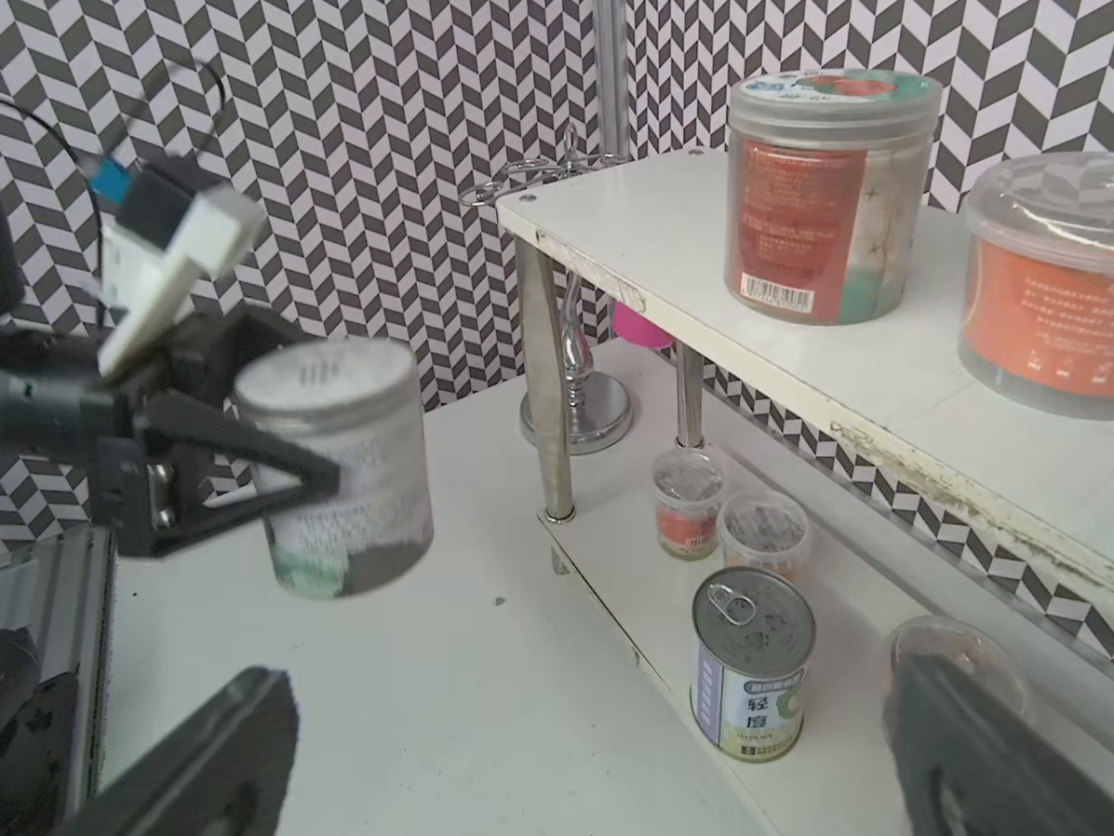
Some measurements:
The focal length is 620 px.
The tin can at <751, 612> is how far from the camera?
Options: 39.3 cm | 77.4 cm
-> 39.3 cm
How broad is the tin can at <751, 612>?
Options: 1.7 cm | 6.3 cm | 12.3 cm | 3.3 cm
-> 6.3 cm
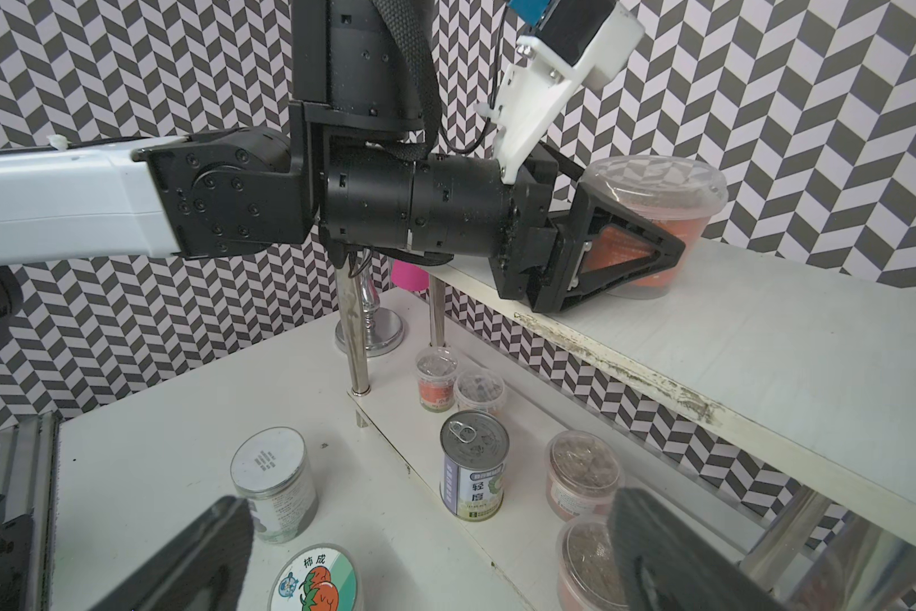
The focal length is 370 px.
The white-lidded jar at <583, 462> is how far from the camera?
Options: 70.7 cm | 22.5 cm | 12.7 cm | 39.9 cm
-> 39.9 cm
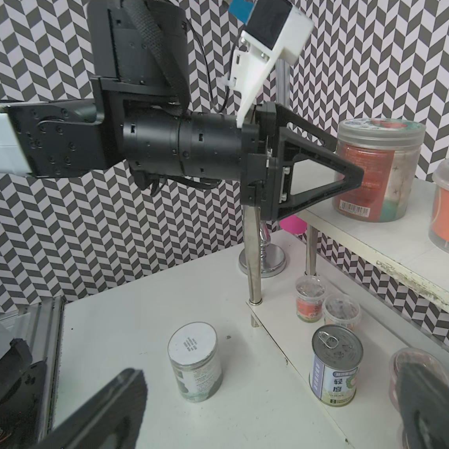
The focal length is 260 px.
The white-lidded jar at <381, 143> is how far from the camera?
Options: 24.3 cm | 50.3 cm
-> 24.3 cm
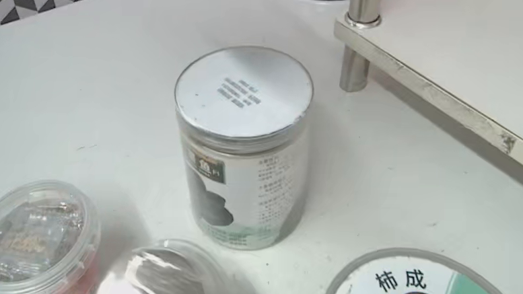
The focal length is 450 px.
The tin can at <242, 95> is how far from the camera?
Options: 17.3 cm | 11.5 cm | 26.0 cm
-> 26.0 cm
